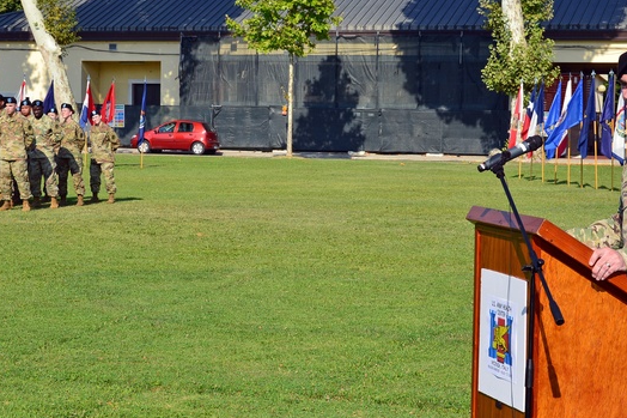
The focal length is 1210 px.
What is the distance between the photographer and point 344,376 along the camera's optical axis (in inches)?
330

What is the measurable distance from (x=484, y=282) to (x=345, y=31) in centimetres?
4823

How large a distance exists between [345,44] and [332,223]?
33.7 m

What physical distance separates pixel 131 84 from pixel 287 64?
870 cm

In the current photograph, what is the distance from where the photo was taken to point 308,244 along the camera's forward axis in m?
16.3

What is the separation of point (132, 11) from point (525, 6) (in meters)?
20.6

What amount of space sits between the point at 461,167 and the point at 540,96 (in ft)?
32.8

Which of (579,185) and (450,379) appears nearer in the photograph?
(450,379)

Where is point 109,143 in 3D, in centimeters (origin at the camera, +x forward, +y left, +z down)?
(2317, 393, -127)

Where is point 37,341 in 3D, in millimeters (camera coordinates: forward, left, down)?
(9460, 2189, 1053)

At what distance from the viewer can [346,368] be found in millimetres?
8671

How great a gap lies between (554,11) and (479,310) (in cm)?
4823

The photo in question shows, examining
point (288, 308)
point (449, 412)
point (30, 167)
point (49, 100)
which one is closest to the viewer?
point (449, 412)

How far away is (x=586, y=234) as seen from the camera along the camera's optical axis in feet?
16.4

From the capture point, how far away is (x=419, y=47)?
5095 centimetres

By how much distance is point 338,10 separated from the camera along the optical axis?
5492 centimetres

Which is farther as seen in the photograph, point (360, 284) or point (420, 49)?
point (420, 49)

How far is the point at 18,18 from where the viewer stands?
187 ft

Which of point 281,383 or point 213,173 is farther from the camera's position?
point 213,173

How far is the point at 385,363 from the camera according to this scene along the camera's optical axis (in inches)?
348

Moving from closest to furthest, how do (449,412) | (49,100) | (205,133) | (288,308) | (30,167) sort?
(449,412), (288,308), (30,167), (49,100), (205,133)

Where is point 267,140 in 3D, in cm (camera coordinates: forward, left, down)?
(5298, 202, -298)

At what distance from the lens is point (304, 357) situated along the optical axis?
9.02 metres
